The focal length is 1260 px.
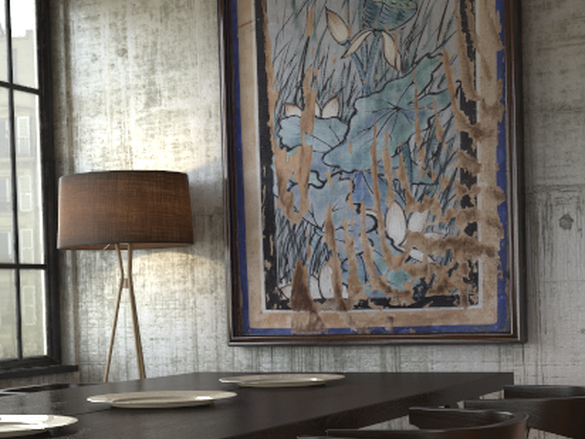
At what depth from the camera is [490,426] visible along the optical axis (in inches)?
136

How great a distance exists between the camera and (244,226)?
7007 millimetres

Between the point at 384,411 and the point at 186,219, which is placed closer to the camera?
the point at 384,411

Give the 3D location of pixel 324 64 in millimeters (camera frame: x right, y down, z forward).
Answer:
(162, -815, 6856)

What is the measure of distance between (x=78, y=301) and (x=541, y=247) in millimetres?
2780

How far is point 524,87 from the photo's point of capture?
6.47 m

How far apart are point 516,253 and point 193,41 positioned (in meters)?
2.24

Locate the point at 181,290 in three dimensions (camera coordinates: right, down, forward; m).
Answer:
(-0.64, 0.41, 7.23)

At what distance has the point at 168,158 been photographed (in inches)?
288

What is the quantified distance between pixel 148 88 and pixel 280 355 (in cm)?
175

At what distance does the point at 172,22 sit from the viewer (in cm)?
733

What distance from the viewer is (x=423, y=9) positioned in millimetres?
6642

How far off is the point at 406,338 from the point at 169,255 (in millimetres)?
1554

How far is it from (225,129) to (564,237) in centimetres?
191

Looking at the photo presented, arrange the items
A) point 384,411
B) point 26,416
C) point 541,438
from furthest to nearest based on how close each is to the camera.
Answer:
point 541,438 → point 384,411 → point 26,416

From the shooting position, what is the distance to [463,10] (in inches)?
258

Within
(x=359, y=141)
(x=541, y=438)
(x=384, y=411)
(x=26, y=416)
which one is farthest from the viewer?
(x=359, y=141)

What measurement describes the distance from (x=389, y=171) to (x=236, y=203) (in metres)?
0.90

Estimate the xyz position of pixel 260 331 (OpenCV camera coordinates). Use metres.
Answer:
(-0.18, 0.62, 6.94)

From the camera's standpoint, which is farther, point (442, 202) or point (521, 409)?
point (442, 202)

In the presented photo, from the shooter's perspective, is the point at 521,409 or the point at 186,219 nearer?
the point at 521,409

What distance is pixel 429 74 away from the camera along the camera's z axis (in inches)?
260

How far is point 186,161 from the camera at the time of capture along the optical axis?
725 centimetres
